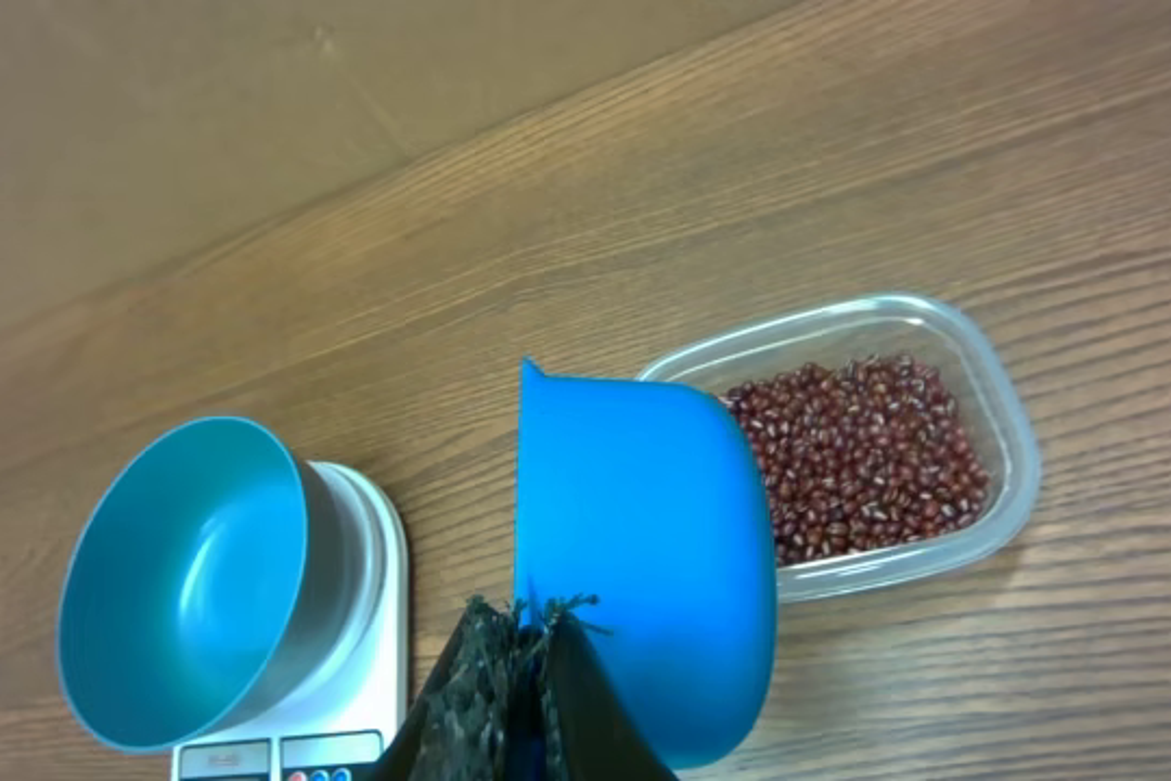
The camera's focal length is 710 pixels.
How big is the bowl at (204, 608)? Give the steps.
Real span ≈ 16.9 cm
Edges: (75, 712), (312, 474)
Span in the image = √((312 - 75)² + (712 - 474)²) = 336 px
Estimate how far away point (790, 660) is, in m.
0.322
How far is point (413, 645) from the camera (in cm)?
40.1
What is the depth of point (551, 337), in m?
0.449
